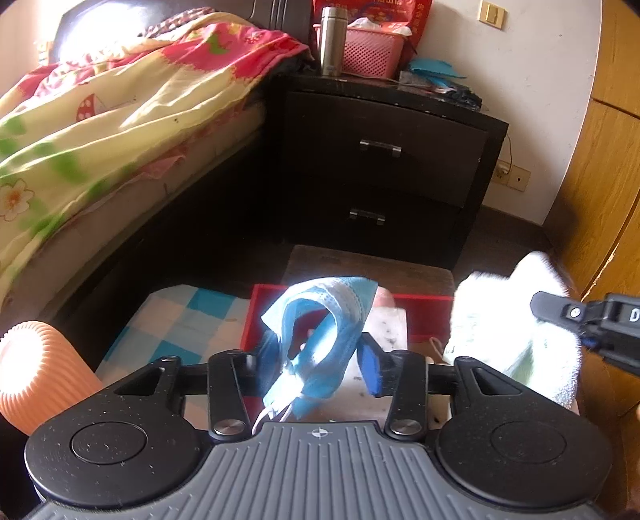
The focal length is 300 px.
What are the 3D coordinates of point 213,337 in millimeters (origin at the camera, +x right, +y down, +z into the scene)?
(-117, 74, 312)

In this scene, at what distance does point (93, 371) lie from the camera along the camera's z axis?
0.25 metres

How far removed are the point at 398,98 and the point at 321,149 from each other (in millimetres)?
206

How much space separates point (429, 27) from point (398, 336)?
958 mm

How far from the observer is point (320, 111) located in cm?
57.9

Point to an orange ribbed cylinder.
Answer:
[36,372]

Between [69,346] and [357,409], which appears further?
[357,409]

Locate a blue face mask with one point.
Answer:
(320, 332)

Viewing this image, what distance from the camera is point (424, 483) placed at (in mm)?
44

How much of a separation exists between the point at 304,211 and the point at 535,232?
0.92m

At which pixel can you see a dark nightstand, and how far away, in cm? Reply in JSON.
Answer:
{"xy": [383, 159], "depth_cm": 61.0}

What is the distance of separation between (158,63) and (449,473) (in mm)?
716

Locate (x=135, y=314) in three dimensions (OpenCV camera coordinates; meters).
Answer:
(-0.228, 0.054, 0.318)

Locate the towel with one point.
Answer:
(516,332)

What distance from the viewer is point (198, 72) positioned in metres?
0.47

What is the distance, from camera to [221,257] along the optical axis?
0.60 m

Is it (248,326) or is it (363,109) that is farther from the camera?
(363,109)

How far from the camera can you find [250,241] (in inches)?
28.65

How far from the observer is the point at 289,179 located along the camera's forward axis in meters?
0.71

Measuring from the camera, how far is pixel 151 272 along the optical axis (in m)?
0.38

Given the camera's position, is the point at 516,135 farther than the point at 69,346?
Yes

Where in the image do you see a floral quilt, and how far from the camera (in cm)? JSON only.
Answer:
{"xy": [100, 132], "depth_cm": 29.5}

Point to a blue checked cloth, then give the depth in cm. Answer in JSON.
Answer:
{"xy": [180, 324], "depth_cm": 31.6}
